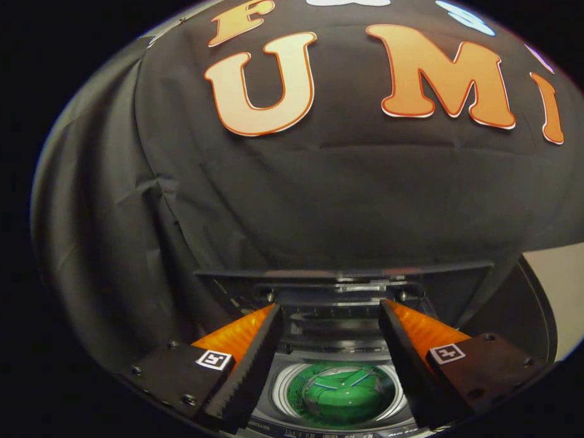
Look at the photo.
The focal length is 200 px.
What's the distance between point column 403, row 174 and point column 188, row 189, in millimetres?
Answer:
623 mm
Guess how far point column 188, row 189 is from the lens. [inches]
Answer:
23.3 in
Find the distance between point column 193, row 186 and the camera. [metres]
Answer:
0.595 m
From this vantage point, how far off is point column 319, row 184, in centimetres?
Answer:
49.6 cm
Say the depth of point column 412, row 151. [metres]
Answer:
0.371 m
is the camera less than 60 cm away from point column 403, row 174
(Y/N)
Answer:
Y
